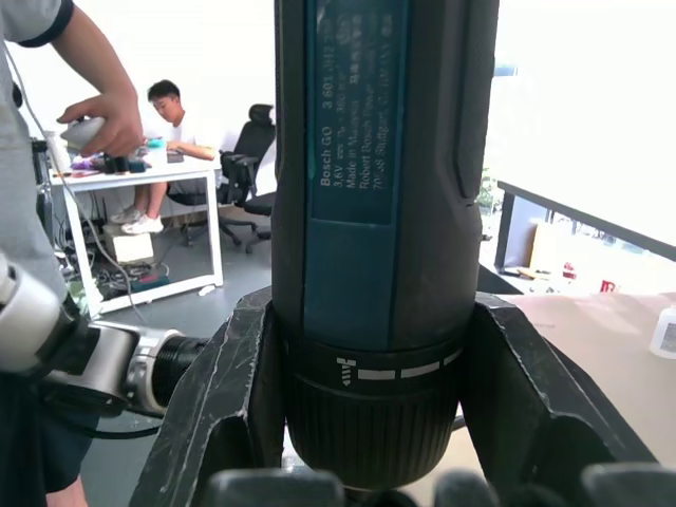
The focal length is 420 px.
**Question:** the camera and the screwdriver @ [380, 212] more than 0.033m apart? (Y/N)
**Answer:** Y

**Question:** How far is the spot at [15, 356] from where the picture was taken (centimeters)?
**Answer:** about 28cm

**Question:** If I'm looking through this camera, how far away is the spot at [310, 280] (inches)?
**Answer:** about 3in

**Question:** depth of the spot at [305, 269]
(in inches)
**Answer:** about 3in

